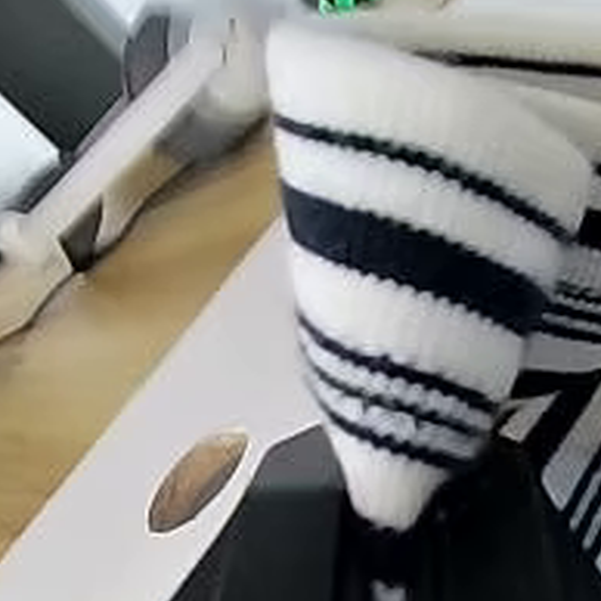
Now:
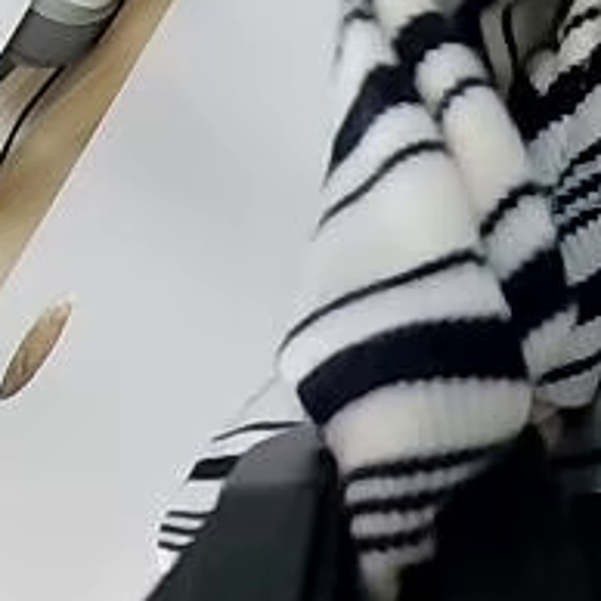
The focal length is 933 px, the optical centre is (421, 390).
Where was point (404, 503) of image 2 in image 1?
moved
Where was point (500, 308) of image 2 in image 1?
moved
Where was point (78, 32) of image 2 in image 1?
[224, 133]
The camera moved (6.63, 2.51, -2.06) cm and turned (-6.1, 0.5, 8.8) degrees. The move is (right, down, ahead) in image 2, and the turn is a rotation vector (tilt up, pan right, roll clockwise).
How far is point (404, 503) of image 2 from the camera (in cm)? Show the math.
Same point in image 1: it moved, so can't triangulate
Depth by eye ≈ 7.1 cm
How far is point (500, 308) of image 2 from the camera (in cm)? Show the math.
Same point in image 1: it moved, so can't triangulate
Depth by eye ≈ 7.2 cm
